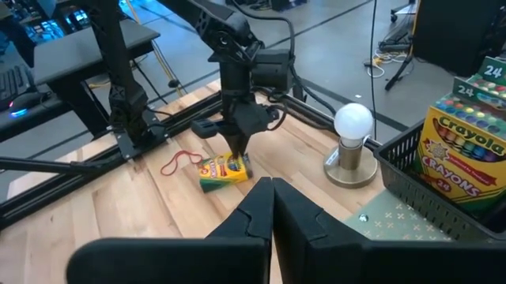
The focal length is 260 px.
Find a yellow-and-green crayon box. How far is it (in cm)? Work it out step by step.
Position in the image: (224, 170)
Endpoints: (200, 177), (249, 162)
Size in the image = sqrt((249 - 200)^2 + (177 - 162)^2) = 51 px
Real size: about 10.7 cm
Distance = focal length * real size / size in the image = 260 * 10.7 / 51 = 54.5 cm
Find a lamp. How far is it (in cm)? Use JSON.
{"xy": [350, 162], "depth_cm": 46.3}
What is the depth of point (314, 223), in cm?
6.6
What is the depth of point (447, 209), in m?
0.203
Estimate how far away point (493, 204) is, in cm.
22.1
